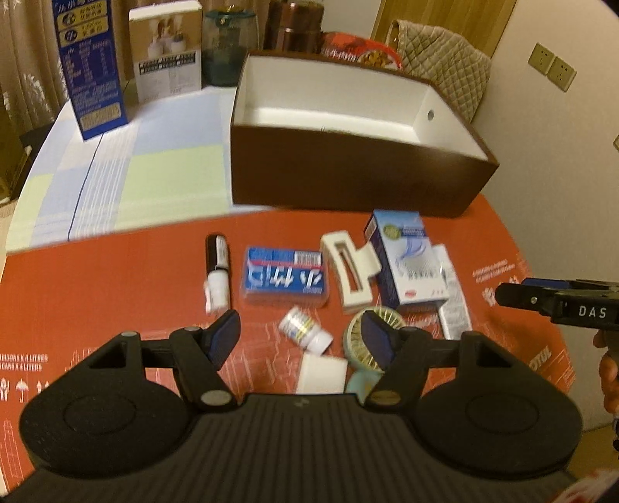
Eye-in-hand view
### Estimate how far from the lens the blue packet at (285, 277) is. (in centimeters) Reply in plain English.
I'd say 27.3 centimeters.

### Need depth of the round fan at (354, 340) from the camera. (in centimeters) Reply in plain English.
About 24.4 centimeters.

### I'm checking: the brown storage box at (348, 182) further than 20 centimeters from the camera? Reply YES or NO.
YES

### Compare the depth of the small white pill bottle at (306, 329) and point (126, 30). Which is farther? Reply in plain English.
Point (126, 30) is more distant.

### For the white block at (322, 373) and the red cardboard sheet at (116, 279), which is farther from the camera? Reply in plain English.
I'd go with the red cardboard sheet.

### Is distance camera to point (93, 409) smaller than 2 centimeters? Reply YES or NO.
NO

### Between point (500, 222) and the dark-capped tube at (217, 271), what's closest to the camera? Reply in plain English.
That's the dark-capped tube at (217, 271).

